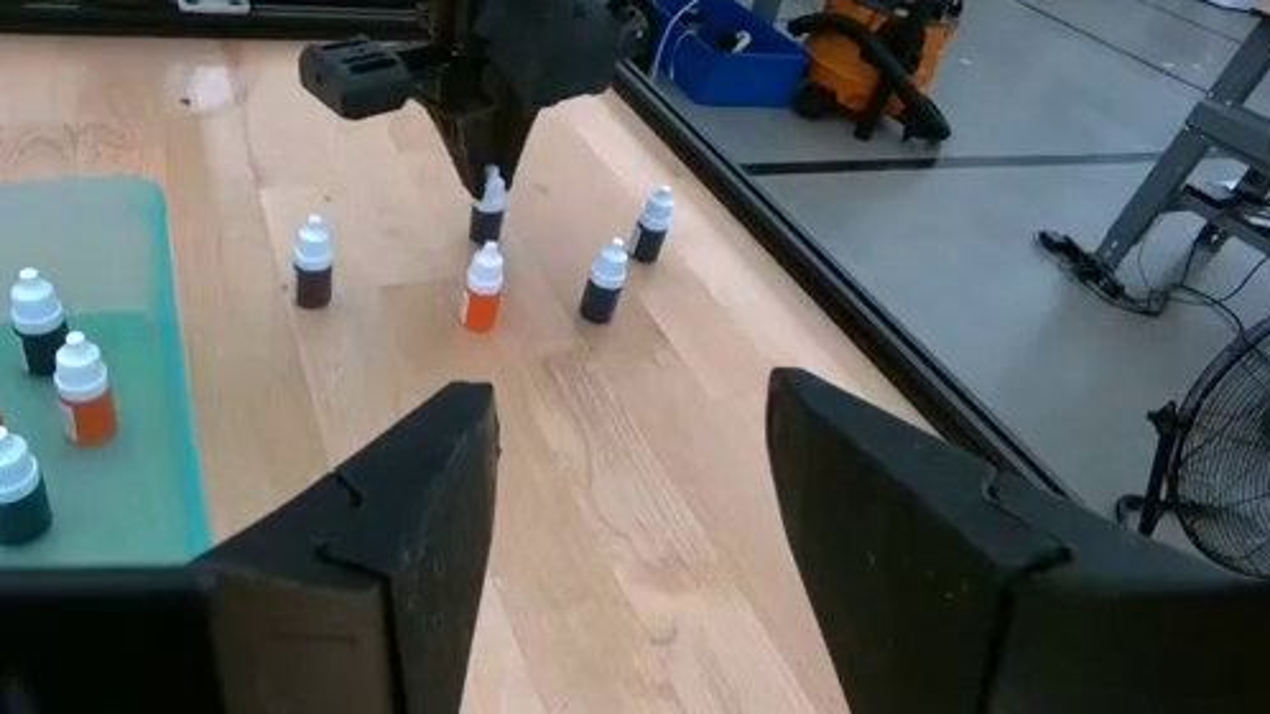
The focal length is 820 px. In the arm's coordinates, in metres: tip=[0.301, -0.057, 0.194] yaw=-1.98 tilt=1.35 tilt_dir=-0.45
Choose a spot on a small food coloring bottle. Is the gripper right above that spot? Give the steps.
Small food coloring bottle: at (485, 276)
Spot straight below the gripper: below the picture
Gap right in the picture ≈ -0.017 m
Gap up in the picture ≈ 0.249 m
Picture right, in the arm's axes = (cos(yaw), sin(yaw)) = (cos(-1.98), sin(-1.98)) = (-0.398, -0.917)
Picture up, in the arm's axes = (-sin(yaw), cos(yaw)) = (0.917, -0.398)
Move = gap right * picture right + gap up * picture up = -0.017 * (-0.398, -0.917) + 0.249 * (0.917, -0.398) = (0.235, -0.084) m
Goal = tip + move = (0.301, -0.057) + (0.235, -0.084) = (0.536, -0.141) m
Distance to move = sqrt(0.235^2 + (-0.084)^2) = 0.250 m
Lined up (within 0.02 m)? 0.250 >= 0.02, so no
